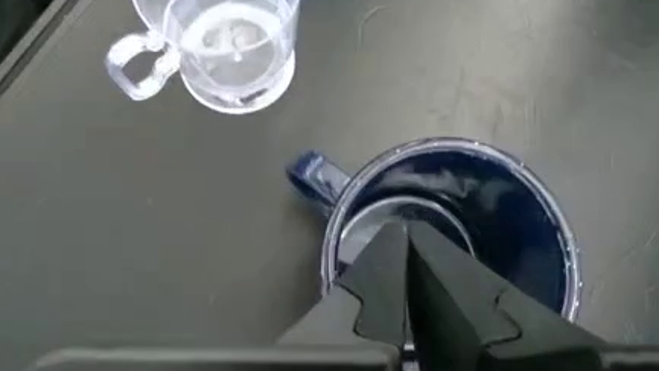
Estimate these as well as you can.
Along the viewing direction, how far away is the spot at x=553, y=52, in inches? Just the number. 12.1
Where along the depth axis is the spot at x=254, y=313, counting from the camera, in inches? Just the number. 10.5
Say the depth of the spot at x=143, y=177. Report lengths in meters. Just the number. 0.275
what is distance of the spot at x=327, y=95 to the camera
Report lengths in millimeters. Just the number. 290
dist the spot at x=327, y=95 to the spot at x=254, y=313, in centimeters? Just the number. 13.0
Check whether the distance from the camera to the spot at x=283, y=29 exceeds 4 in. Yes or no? Yes
